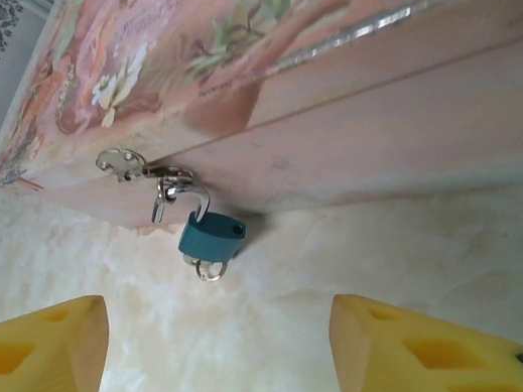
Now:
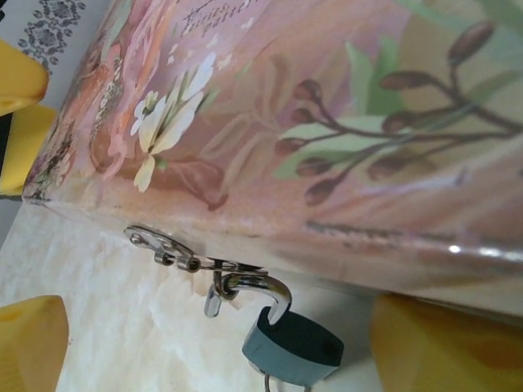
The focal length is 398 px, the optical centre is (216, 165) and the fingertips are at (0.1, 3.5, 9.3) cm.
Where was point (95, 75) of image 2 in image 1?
[49, 80]
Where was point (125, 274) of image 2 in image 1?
[79, 244]
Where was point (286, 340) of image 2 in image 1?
[209, 228]
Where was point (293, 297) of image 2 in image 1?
[211, 197]
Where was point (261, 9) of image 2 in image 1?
[172, 13]
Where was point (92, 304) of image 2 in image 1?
[50, 278]
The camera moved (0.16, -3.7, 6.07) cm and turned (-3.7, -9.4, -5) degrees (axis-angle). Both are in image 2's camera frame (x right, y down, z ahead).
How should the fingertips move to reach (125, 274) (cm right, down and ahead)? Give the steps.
Same point in image 1: (79, 244)
Lens distortion: small
Corrected for the turn = (79, 244) rotated by (3.7, 9.4, 5) degrees = (145, 206)
Disparity in y = 206 - 274 = -68 px
Pixels from centre = 206 - 165 = 41 px
Depth = (focal length * move down - pixels from centre * move ahead) / disparity = (398 * (-3.7) - 41 * 6.07) / (-68) = (-1472.6 - 248.87) / (-68) = -1721.47 / (-68) = 25.3 cm
Right of the camera = (x - centre x) * depth / focal length = (125 - 216) * 25.3 / 398 = -5.8 cm
Down from the camera = (y - centre y) * depth / focal length = (274 - 165) * 25.3 / 398 = 6.9 cm
From the fingertips = (right, down, depth) - fingertips = (-5.8, 6.9, 25.3) - (0.1, 3.5, 9.3) = (-5.9, 3.4, 16.0) cm
Between the fingers? no
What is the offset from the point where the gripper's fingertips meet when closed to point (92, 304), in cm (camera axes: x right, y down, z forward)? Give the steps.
Same point in image 1: (50, 278)
Lens distortion: small
Corrected for the turn = (50, 278) rotated by (3.7, 9.4, 5) degrees = (117, 234)
Disparity in y = 234 - 304 = -70 px
Pixels from centre = 234 - 165 = 69 px
Depth = (focal length * move down - pixels from centre * move ahead) / disparity = (398 * (-3.7) - 69 * 6.07) / (-70) = (-1472.6 - 418.83) / (-70) = -1891.43 / (-70) = 27.0 cm
Right of the camera = (x - centre x) * depth / focal length = (92 - 216) * 27.0 / 398 = -8.4 cm
Down from the camera = (y - centre y) * depth / focal length = (304 - 165) * 27.0 / 398 = 9.4 cm
From the fingertips = (right, down, depth) - fingertips = (-8.4, 9.4, 27.0) - (0.1, 3.5, 9.3) = (-8.5, 5.9, 17.7) cm
Between the fingers? no
